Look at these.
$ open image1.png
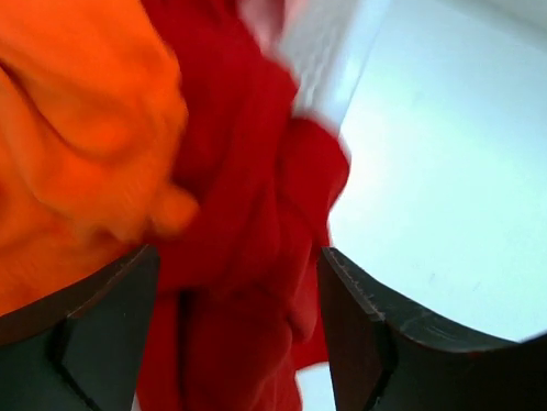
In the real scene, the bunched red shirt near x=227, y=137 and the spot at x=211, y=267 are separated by 2.1 inches, point to point.
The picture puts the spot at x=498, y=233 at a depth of 12.8 inches.
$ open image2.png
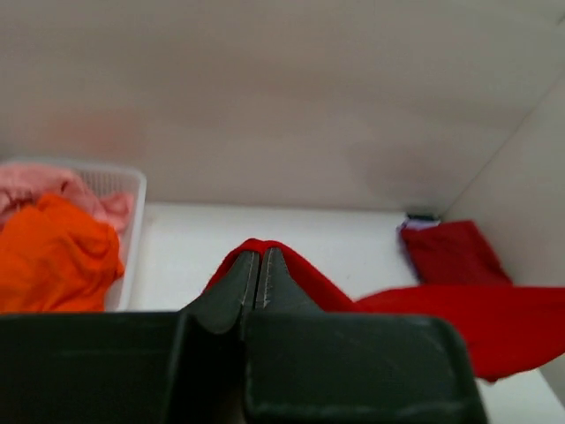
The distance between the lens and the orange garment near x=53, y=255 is 22.1 inches.
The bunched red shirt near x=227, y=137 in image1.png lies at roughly 6.9 inches from the camera.
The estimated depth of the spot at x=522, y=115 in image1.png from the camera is 12.9 inches.
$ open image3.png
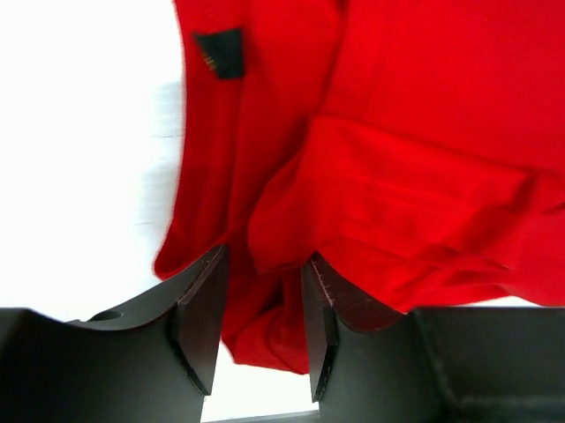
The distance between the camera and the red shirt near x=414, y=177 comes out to 5.9 inches.
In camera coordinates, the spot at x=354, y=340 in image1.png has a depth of 3.9 inches.
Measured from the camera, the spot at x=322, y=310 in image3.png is 3.1 inches away.
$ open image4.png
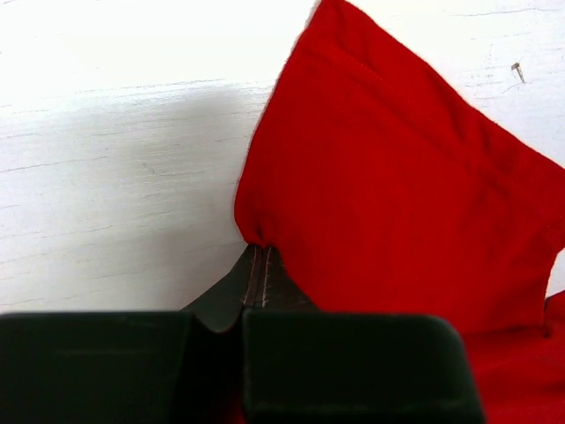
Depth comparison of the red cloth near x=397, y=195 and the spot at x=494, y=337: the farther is the spot at x=494, y=337.
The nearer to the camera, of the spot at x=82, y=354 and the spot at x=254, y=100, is the spot at x=82, y=354.
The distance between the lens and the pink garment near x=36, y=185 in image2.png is 24.8 inches.
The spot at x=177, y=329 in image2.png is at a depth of 1.5 inches.
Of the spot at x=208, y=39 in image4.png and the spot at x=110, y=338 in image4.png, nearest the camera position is the spot at x=110, y=338 in image4.png.
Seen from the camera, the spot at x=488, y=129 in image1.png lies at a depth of 12.7 inches.
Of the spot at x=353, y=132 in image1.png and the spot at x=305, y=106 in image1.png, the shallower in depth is the spot at x=305, y=106 in image1.png.
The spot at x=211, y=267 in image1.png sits 6.9 inches from the camera.
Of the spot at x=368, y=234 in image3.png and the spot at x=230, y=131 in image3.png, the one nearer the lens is the spot at x=230, y=131 in image3.png.
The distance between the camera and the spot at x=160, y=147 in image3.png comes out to 5.5 inches.
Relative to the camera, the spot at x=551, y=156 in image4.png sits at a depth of 6.1 inches.
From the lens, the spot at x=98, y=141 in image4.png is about 4.7 inches away.
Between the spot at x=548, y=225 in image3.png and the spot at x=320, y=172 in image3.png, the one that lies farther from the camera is the spot at x=548, y=225 in image3.png.
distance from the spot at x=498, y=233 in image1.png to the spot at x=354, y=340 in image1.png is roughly 10.6 inches
